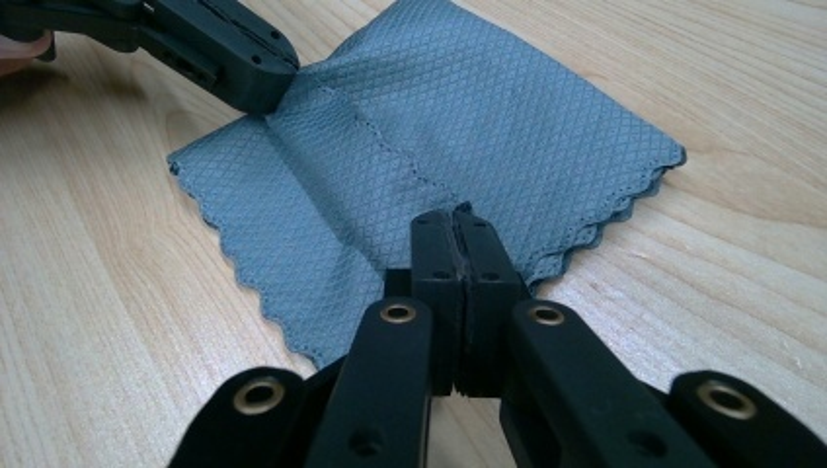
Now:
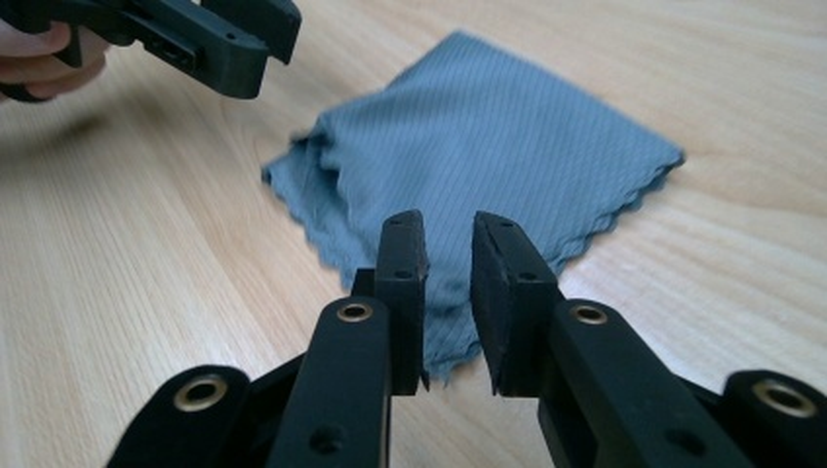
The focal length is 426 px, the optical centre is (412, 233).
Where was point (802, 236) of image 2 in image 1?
[820, 258]
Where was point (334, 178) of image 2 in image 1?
moved
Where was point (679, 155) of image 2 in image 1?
[681, 153]
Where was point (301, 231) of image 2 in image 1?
[216, 239]
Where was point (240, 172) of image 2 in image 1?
[147, 159]
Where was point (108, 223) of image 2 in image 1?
out of view
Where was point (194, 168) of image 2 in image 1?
[89, 152]
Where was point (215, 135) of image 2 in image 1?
[119, 110]
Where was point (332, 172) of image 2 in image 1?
moved
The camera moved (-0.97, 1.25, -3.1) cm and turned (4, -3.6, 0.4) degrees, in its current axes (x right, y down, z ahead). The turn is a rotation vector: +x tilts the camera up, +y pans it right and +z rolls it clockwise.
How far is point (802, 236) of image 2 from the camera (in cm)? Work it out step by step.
In image 1: (820, 258)
Lens distortion: small
With the camera's turn undone = (820, 258) rotated by (-4, 3.6, -0.4) degrees = (878, 288)
Shift in x = 878 - 802 = 76 px
Pixels from centre = 878 - 412 = 466 px
Depth = (focal length * move right - pixels from centre * move ahead) / shift = (426 * (-0.97) - 466 * (-3.1)) / 76 = (-413.22 - (-1444.6)) / 76 = 1031.38 / 76 = 13.6 cm
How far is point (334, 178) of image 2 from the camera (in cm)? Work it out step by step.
In image 1: it moved, so can't triangulate
Estimated depth ~ 18.1 cm
